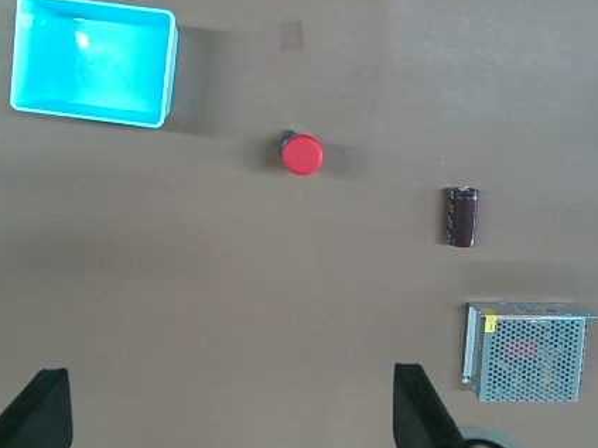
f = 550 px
Q: the red button at (x=301, y=151), width
A) 0.04 meters
B) 0.08 meters
C) 0.02 meters
D) 0.14 meters
A: A) 0.04 meters
Q: Please report the distance between the lens and the red button at (x=301, y=151).
A) 1.11 meters
B) 0.52 meters
C) 5.05 meters
D) 2.37 meters
A: B) 0.52 meters
